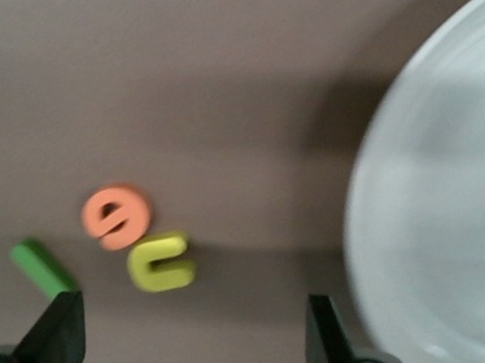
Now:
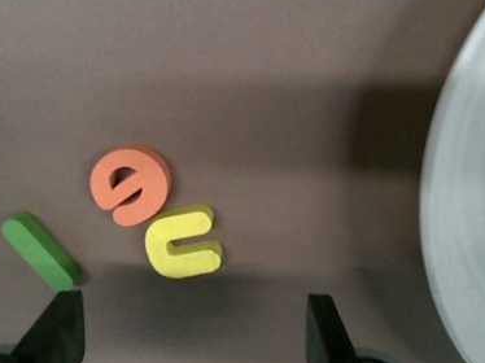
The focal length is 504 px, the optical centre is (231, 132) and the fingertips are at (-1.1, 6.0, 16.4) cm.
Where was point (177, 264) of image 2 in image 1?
[156, 281]
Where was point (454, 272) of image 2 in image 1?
[376, 270]
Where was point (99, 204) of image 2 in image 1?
[90, 232]
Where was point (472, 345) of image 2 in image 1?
[390, 339]
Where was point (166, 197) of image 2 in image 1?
[147, 227]
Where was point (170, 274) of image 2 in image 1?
[150, 289]
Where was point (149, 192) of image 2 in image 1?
[133, 223]
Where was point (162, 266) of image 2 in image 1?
[143, 282]
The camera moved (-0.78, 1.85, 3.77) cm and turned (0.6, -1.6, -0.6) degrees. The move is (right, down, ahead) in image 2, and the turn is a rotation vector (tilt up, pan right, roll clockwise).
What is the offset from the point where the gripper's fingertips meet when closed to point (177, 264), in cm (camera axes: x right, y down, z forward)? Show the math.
Same point in image 1: (156, 281)
Lens distortion: small
Corrected for the turn = (156, 281) rotated by (-0.6, 1.6, 0.6) degrees = (169, 285)
Shift in y = 285 − 264 = 21 px
Pixels from centre = 285 − 132 = 153 px
Depth = (focal length × move down − pixels from centre × move ahead) ÷ shift = (504 × 1.85 − 153 × 3.77) ÷ 21 = (932.4 − 576.81) ÷ 21 = 355.59 ÷ 21 = 16.9 cm
Right of the camera = (x − centre x) × depth ÷ focal length = (177 − 231) × 16.9 ÷ 504 = -1.8 cm
Down from the camera = (y − centre y) × depth ÷ focal length = (264 − 132) × 16.9 ÷ 504 = 4.4 cm
Offset = (right, down, depth) − fingertips = (-1.8, 4.4, 16.9) − (-1.1, 6.0, 16.4) = (-0.7, -1.6, 0.5) cm
Between the fingers? maybe
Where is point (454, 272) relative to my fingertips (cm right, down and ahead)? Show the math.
Same point in image 1: (376, 270)
Lens distortion: small
Corrected for the turn = (376, 270) rotated by (-0.6, 1.6, 0.6) degrees = (390, 278)
Shift in x = 390 − 454 = -64 px
Pixels from centre = 390 − 231 = 159 px
Depth = (focal length × move right − pixels from centre × move ahead) ÷ shift = (504 × (-0.78) − 159 × 3.77) ÷ (-64) = (-393.12 − 599.43) ÷ (-64) = -992.55 ÷ (-64) = 15.5 cm
Right of the camera = (x − centre x) × depth ÷ focal length = (454 − 231) × 15.5 ÷ 504 = 6.9 cm
Down from the camera = (y − centre y) × depth ÷ focal length = (272 − 132) × 15.5 ÷ 504 = 4.3 cm
Offset = (right, down, depth) − fingertips = (6.9, 4.3, 15.5) − (-1.1, 6.0, 16.4) = (8.0, -1.7, -0.9) cm
Between the fingers? no
